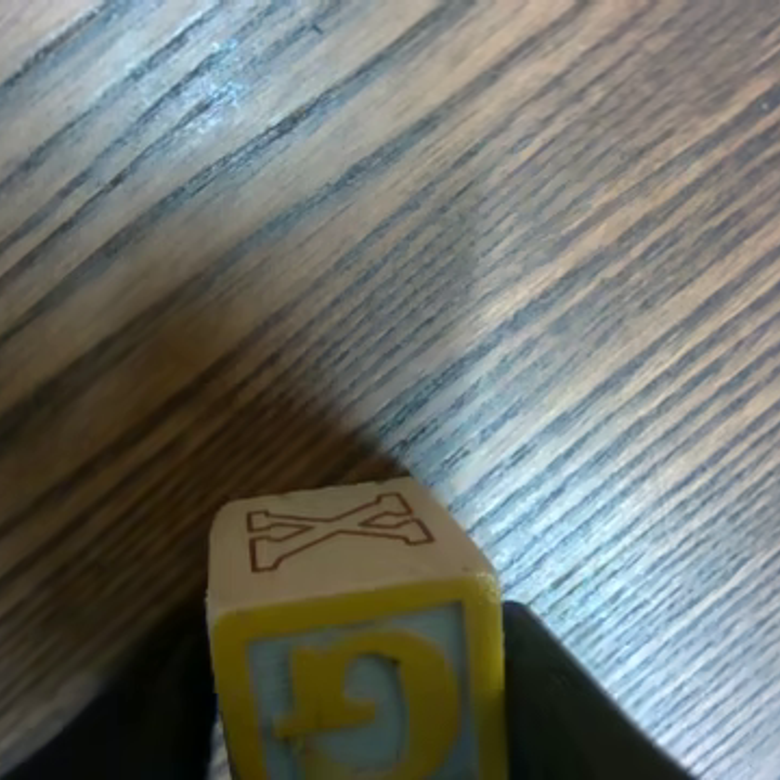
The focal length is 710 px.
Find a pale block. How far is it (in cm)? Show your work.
Location: (352, 631)
Edges: (209, 636), (504, 627)
Size in pixels = sqrt((504 - 209)^2 + (636 - 627)^2) = 295 px
Real size ≈ 3.0 cm
Depth = focal length * real size / size in pixels = 710 * 3.0 / 295 = 7.2 cm
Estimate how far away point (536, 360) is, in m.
0.099
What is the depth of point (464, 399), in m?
0.098
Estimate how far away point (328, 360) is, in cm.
9.4
